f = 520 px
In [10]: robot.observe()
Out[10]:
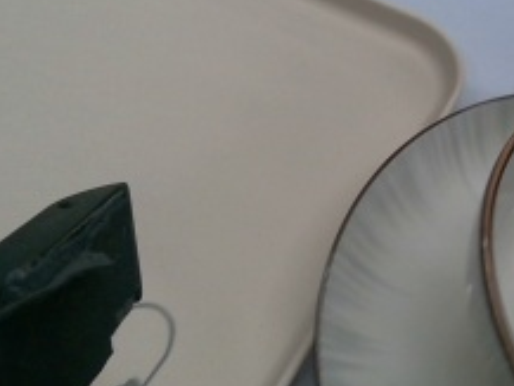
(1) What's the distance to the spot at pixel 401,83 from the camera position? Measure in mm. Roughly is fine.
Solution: 216 millimetres
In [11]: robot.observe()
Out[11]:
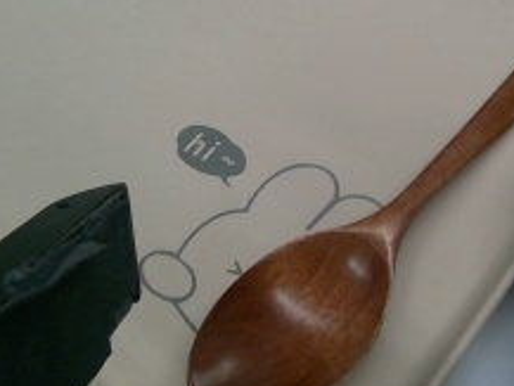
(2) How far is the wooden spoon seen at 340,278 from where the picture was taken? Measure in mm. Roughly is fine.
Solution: 149 millimetres
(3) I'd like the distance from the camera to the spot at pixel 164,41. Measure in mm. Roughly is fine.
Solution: 241 millimetres
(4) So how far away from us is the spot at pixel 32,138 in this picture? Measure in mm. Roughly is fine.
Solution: 218 millimetres
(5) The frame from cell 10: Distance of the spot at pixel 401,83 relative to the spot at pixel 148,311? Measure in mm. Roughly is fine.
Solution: 135 millimetres
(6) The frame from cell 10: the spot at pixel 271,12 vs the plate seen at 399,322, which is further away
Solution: the spot at pixel 271,12
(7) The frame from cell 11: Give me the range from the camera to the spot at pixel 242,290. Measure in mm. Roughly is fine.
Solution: 151 millimetres
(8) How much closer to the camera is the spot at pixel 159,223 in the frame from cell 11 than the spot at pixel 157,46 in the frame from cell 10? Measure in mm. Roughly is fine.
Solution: 55 millimetres
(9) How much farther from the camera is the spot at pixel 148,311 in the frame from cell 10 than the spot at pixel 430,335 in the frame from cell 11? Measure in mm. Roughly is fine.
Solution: 35 millimetres
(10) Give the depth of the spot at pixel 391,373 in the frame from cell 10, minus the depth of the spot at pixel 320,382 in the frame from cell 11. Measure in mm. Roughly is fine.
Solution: 21 millimetres
